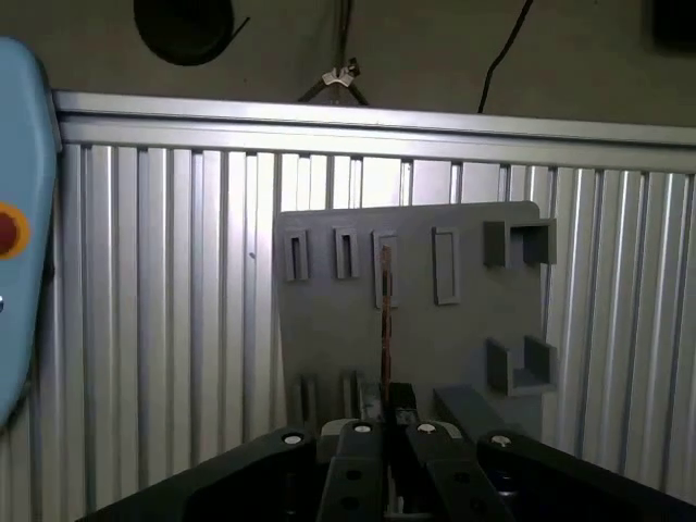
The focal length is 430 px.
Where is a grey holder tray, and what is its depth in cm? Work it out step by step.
Pixel: (464, 260)
Endpoints: (281, 321), (541, 319)
Apparent size = sqrt((541 - 281)^2 + (321 - 319)^2) = 260 px
True size ≈ 20.6 cm
Distance from the camera = focal length * true size / apparent size = 430 * 20.6 / 260 = 34.1 cm
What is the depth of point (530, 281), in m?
0.340
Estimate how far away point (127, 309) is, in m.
0.322
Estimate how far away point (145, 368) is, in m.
0.327
